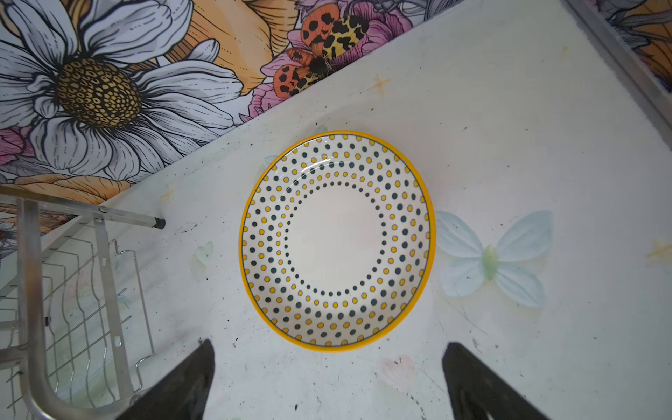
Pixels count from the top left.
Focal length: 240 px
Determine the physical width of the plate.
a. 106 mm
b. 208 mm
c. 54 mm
b
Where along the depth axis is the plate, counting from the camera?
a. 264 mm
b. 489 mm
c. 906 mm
a
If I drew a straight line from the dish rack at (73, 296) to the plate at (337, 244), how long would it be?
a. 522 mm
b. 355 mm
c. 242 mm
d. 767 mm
a
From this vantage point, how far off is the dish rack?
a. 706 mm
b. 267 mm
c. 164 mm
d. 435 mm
d
